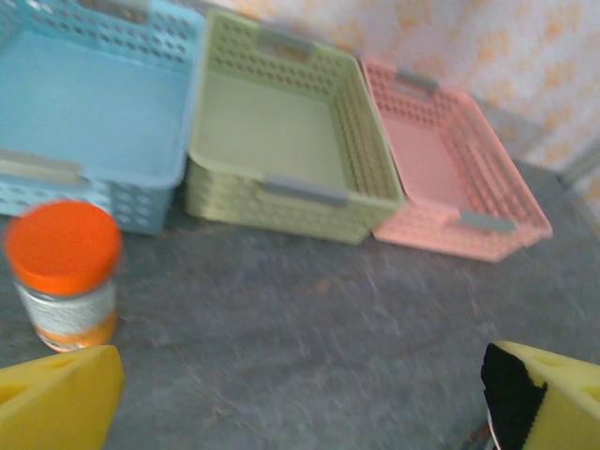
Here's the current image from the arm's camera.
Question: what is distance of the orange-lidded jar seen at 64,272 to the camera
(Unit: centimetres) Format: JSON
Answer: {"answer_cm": 18.3}

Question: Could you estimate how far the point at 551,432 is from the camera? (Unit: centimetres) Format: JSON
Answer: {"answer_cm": 6.9}

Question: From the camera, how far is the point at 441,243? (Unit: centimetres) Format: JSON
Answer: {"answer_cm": 44.4}

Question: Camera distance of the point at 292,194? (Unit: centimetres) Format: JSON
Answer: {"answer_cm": 32.3}

